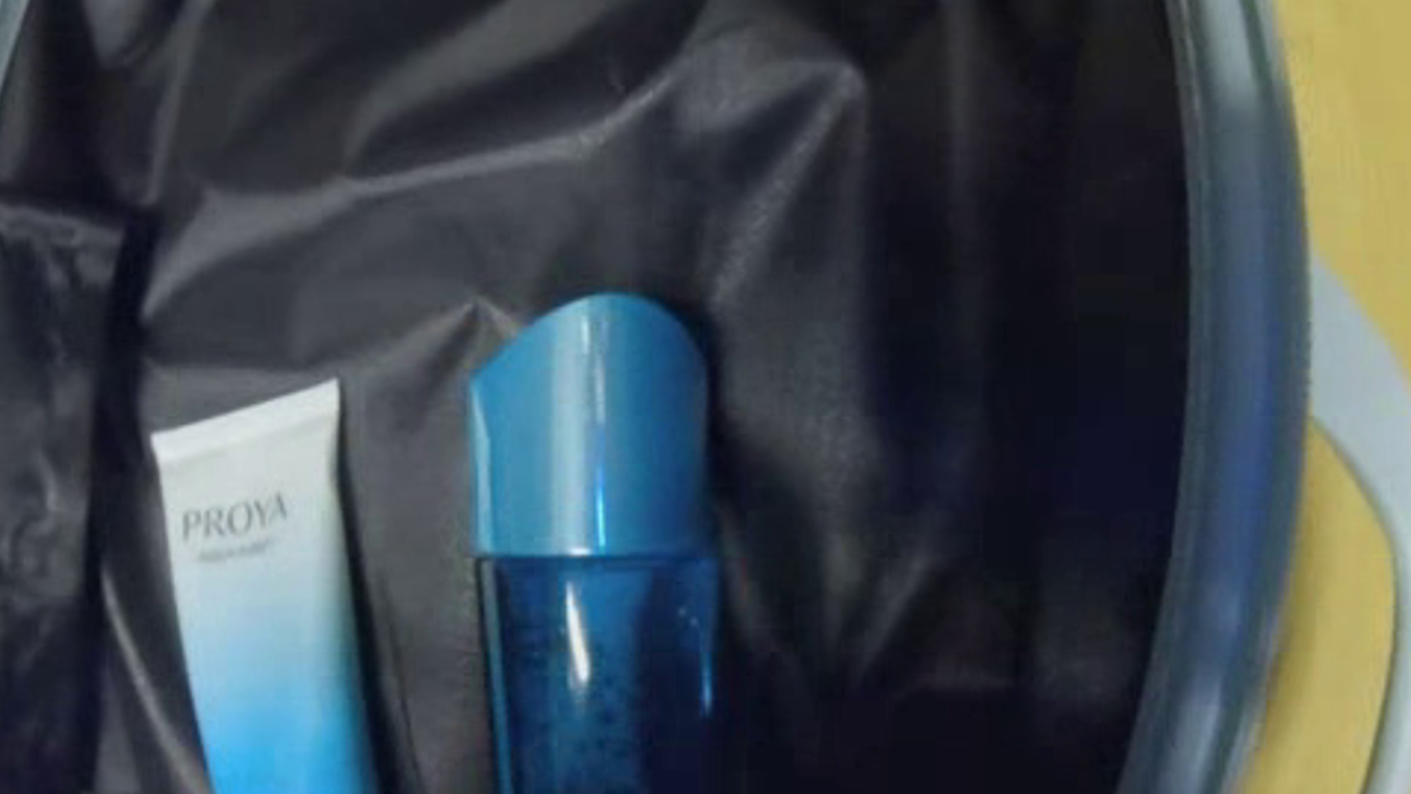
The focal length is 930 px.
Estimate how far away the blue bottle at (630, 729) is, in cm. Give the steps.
True size ≈ 3.3 cm
Edges: (494, 737), (717, 724)
Size in the image = √((717 − 494)² + (737 − 724)²) = 223 px
Distance = focal length × true size / size in the image = 930 × 3.3 / 223 = 13.8 cm
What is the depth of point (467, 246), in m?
0.17
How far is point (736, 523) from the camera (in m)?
0.15
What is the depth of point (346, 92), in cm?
17.2
